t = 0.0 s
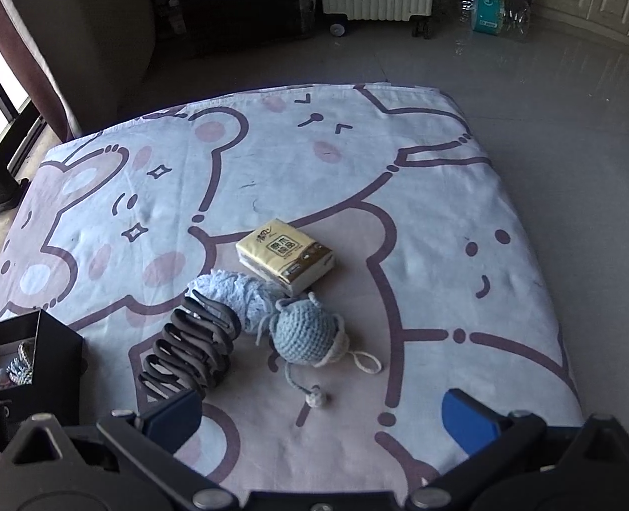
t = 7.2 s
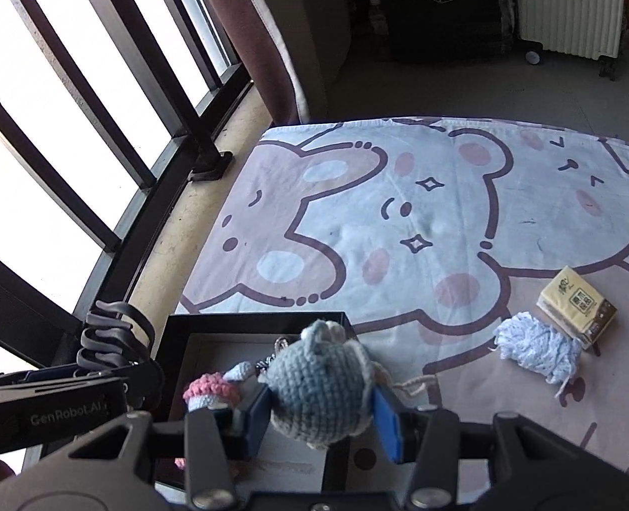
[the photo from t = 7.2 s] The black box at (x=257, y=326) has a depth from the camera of 35.9 cm.
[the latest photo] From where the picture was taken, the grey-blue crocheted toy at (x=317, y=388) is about 11.9 cm away.
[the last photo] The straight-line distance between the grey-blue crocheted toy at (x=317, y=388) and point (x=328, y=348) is 1.5 cm.
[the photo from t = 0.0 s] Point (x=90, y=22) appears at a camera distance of 58.9 cm.
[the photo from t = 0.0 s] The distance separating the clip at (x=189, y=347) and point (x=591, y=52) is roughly 183.6 cm.
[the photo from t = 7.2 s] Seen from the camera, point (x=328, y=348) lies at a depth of 12.7 cm.
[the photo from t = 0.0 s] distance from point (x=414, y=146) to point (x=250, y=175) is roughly 20.3 cm
